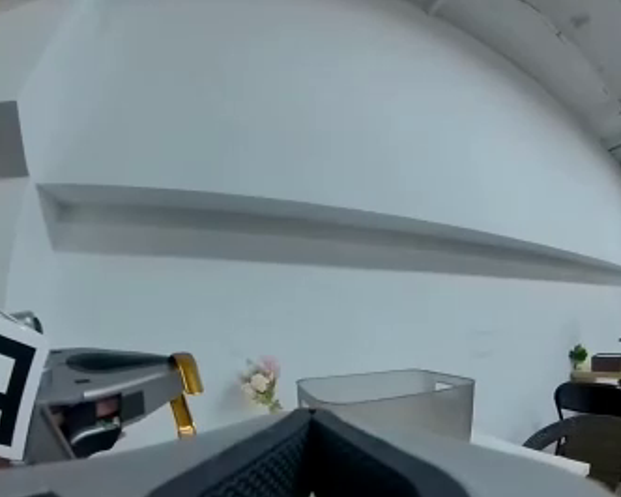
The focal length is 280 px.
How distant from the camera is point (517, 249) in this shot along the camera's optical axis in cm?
132.8

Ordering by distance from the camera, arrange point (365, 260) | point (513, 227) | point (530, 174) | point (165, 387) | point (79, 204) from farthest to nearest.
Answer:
1. point (530, 174)
2. point (513, 227)
3. point (365, 260)
4. point (79, 204)
5. point (165, 387)

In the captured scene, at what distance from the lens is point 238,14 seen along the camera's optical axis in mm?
985

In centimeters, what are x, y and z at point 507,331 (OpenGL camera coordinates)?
(99.9, -40.6, -121.4)

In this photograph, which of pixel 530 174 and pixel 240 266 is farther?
pixel 530 174

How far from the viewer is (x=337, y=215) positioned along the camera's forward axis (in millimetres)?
931

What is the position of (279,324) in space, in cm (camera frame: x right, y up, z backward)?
(-9.8, -23.9, -86.7)

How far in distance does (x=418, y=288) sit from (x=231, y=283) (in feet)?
2.357

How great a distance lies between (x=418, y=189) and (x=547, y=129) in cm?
172.6

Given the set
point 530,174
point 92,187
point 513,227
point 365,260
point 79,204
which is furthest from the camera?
point 530,174

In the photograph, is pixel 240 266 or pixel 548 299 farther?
pixel 548 299

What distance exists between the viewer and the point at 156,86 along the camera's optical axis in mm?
779

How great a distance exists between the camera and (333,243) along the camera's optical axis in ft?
3.294

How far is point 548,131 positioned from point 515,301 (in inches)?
57.74

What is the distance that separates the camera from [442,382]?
25.07 inches

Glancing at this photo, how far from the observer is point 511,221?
1.176 metres

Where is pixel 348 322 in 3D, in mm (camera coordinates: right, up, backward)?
(133, -255, -946)

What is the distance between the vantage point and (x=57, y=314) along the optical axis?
2.151 feet

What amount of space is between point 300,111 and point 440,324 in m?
0.980

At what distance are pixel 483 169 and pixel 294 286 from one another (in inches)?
41.28

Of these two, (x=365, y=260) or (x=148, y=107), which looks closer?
(x=148, y=107)

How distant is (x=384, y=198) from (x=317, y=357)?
1.890 ft

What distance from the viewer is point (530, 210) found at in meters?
1.274
